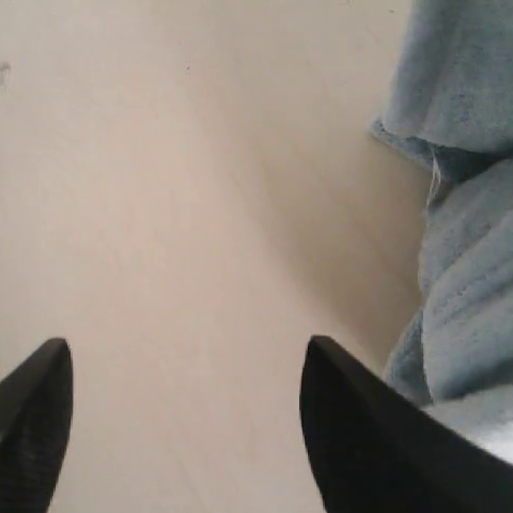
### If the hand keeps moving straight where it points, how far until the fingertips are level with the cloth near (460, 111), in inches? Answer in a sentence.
The fingertips would draw even with the cloth near (460, 111) after a forward move of 5.8 in.

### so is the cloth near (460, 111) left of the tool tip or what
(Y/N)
N

